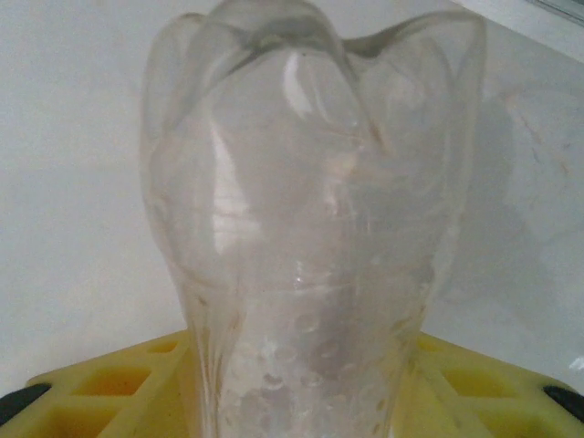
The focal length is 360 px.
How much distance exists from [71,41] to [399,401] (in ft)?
0.759

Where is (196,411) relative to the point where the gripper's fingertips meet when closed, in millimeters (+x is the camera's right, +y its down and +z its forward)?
(-23, 12, -10)

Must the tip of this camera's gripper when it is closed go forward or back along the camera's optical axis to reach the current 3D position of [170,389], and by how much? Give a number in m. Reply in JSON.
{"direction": "back", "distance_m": 0.027}

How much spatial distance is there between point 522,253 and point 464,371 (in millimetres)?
75

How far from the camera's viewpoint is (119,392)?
0.074 metres

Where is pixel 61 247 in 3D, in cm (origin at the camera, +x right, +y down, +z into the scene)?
(-15.1, 1.9, 23.5)

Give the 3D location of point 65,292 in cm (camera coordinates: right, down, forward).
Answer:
(-15.4, 5.0, 24.3)

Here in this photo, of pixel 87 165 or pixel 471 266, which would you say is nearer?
pixel 471 266

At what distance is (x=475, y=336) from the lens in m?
0.138

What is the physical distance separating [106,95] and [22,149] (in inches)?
3.44

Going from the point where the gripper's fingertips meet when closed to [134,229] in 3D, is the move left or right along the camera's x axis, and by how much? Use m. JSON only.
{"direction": "left", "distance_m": 0.090}

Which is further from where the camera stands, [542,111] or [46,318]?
[46,318]

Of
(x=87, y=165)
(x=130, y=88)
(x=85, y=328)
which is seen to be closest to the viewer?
(x=130, y=88)

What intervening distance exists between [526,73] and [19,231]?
1.004 ft

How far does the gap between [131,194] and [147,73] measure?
6.5 centimetres

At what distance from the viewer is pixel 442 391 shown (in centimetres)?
6.2

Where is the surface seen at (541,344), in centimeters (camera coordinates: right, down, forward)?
(9.1, 4.5, 12.9)

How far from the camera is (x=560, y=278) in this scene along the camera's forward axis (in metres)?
0.122

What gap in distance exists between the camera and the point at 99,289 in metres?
0.227

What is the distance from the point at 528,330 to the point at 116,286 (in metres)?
0.214

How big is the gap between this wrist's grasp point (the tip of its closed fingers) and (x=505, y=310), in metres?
0.087

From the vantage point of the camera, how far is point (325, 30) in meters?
0.140

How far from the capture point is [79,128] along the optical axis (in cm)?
20.6

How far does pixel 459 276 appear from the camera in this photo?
13.6 centimetres

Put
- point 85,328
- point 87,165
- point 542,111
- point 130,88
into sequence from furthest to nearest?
1. point 85,328
2. point 87,165
3. point 130,88
4. point 542,111

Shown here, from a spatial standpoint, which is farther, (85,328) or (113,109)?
(85,328)

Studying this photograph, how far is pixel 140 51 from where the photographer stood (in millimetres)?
177
